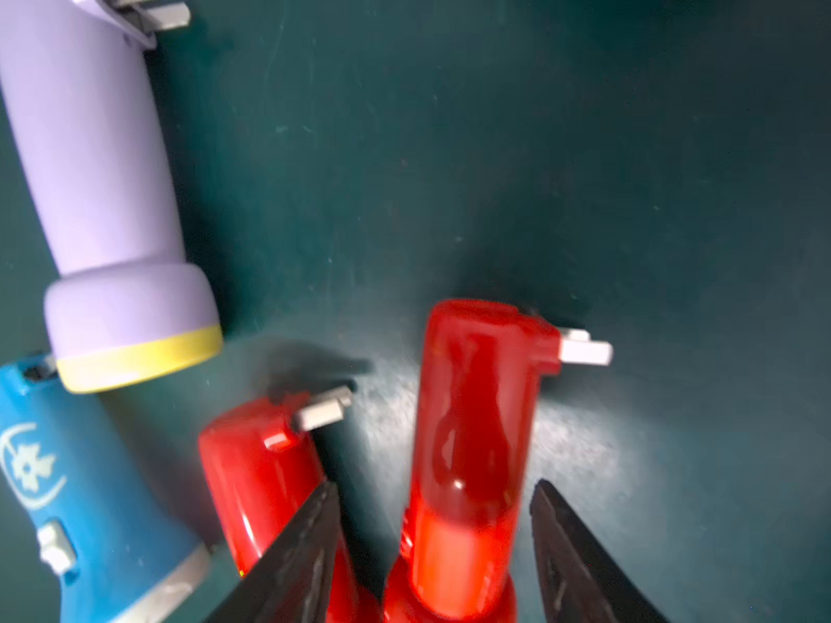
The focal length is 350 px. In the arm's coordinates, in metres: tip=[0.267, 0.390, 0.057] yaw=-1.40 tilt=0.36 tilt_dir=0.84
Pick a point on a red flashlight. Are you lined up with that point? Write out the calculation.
Red flashlight: pixel (474, 409)
Going straight down, the gripper lands at: (432, 494)
Gap right in the image ≈ 0.011 m
Gap up in the image ≈ 0.025 m
Image right, in the arm's axes = (cos(yaw), sin(yaw)) = (cos(-1.40), sin(-1.40)) = (0.170, -0.985)
Image up, in the arm's axes = (-sin(yaw), cos(yaw)) = (0.985, 0.170)
Move = gap right · image right + gap up · image up = 0.011 · (0.170, -0.985) + 0.025 · (0.985, 0.170) = (0.026, -0.007) m
New position = tip + move = (0.267, 0.390) + (0.026, -0.007) = (0.293, 0.383) m
Distance to move = √(0.026² + (-0.007)²) = 0.027 m
Lined up (within 0.02 m)? 0.027 ≥ 0.02, so no
